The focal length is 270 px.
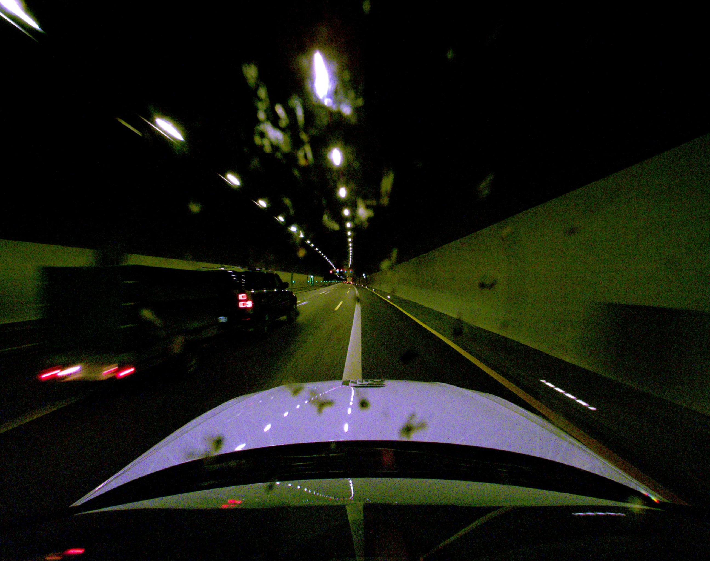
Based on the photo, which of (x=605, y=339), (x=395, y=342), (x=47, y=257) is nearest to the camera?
(x=605, y=339)

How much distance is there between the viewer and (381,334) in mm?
7450

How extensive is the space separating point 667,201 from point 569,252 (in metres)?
1.72

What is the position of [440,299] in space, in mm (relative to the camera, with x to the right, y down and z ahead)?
(3871, 971, 12805)

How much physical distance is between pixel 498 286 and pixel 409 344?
3344 mm

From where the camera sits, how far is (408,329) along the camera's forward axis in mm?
8070

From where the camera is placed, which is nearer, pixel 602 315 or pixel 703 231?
pixel 703 231

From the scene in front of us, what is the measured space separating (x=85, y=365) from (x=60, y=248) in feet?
42.9

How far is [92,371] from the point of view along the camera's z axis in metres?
2.90

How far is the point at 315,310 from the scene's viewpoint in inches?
531

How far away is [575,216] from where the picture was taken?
466cm

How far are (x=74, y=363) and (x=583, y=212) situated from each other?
721 cm

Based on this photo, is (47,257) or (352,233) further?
(352,233)

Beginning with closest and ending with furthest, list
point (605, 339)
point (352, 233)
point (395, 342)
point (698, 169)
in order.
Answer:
point (698, 169), point (605, 339), point (395, 342), point (352, 233)

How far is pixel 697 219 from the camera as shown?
303 cm

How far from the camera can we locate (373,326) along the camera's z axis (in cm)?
854

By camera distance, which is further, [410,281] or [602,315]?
[410,281]

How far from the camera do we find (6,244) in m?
9.54

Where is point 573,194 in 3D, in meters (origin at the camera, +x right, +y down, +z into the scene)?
(3.67, -1.43, 4.58)

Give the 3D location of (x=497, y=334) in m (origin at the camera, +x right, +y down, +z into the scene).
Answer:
(3.55, 1.41, 6.87)

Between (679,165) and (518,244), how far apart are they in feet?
11.3

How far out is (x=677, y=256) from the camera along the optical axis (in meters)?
3.27

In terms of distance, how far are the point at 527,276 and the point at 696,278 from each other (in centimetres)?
315
